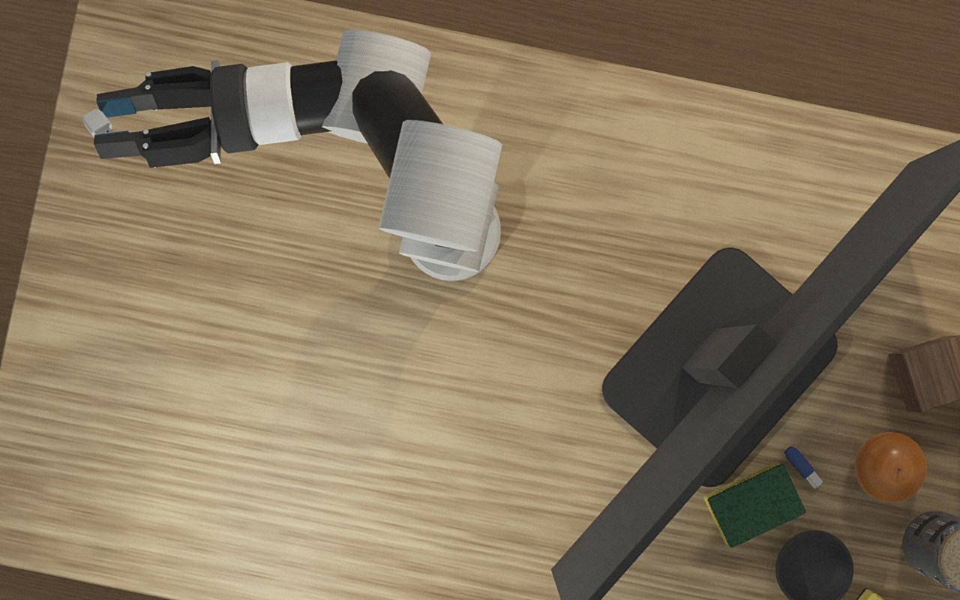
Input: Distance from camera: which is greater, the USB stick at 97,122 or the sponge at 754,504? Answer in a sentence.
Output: The sponge is further away.
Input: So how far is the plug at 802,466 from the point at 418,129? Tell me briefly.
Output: About 2.3 ft apart.
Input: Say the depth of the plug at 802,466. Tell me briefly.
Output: About 5.9 ft.
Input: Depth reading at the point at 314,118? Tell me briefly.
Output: Looks like 4.8 ft.
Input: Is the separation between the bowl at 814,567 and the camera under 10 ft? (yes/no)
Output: Yes
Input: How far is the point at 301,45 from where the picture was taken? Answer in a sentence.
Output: Its depth is about 6.0 ft.
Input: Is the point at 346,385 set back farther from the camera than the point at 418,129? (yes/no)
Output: Yes
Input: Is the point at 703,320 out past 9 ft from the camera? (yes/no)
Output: No
